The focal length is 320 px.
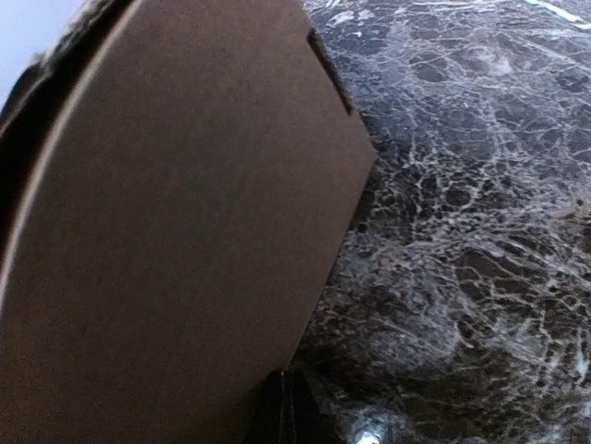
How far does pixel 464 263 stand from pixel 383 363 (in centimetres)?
3.8

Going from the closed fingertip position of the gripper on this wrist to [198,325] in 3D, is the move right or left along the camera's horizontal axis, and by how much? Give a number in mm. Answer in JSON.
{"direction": "left", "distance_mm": 19}

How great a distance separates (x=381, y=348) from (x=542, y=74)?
110 mm

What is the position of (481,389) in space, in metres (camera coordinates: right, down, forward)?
(0.052, 0.045, 0.066)

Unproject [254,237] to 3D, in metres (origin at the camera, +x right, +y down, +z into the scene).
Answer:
(-0.007, 0.003, 0.069)

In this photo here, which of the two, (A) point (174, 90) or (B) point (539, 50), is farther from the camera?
(B) point (539, 50)

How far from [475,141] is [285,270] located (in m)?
0.07

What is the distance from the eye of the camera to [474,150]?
0.290 feet

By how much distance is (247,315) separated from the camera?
74mm

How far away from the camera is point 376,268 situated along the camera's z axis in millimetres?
96

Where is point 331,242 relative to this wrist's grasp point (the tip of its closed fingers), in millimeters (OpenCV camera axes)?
(14, -46, 4)

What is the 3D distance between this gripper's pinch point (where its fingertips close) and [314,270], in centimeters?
3.9

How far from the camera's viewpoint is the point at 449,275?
3.24 inches

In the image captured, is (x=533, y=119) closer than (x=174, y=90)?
No

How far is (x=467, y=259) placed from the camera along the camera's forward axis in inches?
3.17

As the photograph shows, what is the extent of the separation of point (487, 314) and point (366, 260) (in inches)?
1.64

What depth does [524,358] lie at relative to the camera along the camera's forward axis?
62 millimetres

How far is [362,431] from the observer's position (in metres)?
0.08

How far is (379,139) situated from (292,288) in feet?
0.21

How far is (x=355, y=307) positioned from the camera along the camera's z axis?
0.10 meters

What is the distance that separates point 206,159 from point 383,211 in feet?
0.22

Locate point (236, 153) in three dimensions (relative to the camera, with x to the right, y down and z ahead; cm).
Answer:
(-1.0, -1.4, 6.0)

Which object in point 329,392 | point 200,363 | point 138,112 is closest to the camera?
point 138,112

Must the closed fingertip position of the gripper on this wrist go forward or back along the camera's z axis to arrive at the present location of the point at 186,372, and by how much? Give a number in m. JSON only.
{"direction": "back", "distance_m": 0.032}

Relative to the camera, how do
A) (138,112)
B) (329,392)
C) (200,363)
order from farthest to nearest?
1. (329,392)
2. (200,363)
3. (138,112)

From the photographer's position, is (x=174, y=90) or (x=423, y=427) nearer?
(x=174, y=90)

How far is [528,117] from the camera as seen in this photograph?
0.08 m
